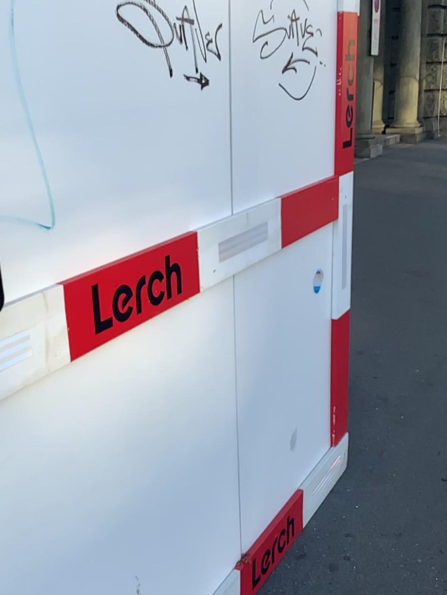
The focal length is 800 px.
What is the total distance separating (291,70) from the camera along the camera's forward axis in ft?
7.33

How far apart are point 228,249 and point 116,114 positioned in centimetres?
58

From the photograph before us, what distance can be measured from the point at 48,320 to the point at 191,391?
2.03ft

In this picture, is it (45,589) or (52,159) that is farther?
(45,589)

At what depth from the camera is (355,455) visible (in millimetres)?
3151

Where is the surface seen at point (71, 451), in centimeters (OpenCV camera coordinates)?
(-29, 30, 151)

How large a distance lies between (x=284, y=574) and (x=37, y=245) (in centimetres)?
150

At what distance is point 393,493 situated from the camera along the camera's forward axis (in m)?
2.86

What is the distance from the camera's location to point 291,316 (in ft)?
8.04

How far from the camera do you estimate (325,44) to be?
248 centimetres

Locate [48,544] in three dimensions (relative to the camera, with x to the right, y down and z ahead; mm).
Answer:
(-327, 464, 1464)

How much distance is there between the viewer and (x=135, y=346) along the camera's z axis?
1.68 metres

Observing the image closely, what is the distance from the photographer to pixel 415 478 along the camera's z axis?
2.96m

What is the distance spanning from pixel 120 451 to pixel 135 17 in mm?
875

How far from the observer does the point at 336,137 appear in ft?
8.62

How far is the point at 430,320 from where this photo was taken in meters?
4.68

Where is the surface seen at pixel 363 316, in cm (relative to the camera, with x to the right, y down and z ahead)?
(82, 12, 473)

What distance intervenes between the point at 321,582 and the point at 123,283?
4.16ft

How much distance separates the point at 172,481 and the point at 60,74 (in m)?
0.99
